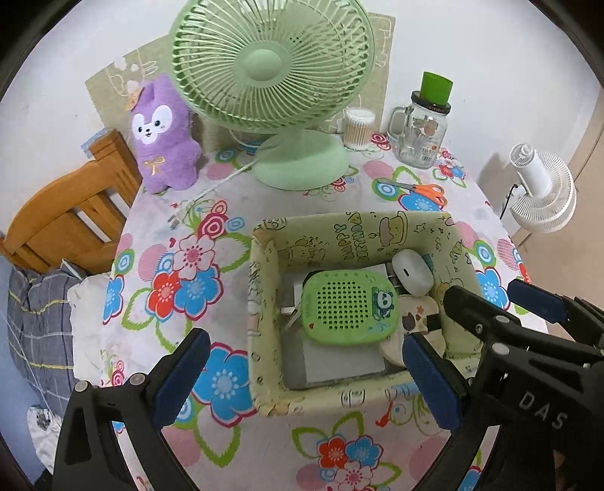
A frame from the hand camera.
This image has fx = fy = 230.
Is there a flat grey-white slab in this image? yes
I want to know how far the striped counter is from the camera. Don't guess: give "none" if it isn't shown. none
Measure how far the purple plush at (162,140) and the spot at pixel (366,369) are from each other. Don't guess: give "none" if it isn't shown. Around 43.4 centimeters, point to point.
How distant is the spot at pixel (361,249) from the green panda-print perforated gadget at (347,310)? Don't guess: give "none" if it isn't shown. Straight line: 6.9 centimeters.
